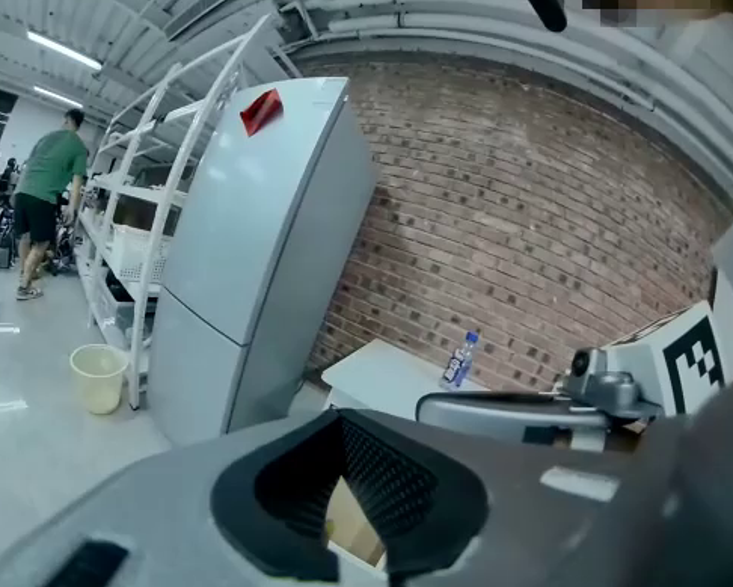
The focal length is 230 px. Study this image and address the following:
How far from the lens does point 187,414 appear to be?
0.634 meters

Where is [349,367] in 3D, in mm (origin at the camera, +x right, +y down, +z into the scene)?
(-45, 206, 615)

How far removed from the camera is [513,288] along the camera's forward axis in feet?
3.048

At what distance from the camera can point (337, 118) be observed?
57.1cm

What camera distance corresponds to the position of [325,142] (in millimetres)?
571

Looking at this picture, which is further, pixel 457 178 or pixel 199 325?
pixel 457 178

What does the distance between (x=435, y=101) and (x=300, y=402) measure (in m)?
1.794

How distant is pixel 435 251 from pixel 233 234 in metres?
0.822

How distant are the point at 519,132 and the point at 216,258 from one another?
1455mm

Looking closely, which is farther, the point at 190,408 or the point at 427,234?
the point at 427,234

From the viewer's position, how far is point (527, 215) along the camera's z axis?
918mm

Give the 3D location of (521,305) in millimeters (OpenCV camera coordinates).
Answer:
(673, 49, 917)

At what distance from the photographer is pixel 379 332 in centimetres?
107.3

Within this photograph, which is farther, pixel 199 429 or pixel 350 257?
pixel 350 257

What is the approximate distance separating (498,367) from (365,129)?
1.384 metres

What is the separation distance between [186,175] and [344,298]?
1.555m

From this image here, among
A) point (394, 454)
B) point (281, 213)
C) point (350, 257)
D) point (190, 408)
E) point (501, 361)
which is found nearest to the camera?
point (394, 454)

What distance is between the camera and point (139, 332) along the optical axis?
26.98 inches

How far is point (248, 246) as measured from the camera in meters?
0.573

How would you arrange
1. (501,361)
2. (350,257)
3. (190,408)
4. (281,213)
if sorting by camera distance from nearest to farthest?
(281,213), (190,408), (501,361), (350,257)

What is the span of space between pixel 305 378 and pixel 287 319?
54.9 cm

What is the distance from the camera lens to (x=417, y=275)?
1.040m

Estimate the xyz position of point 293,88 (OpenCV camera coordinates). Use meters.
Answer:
(-0.210, -0.657, 0.561)
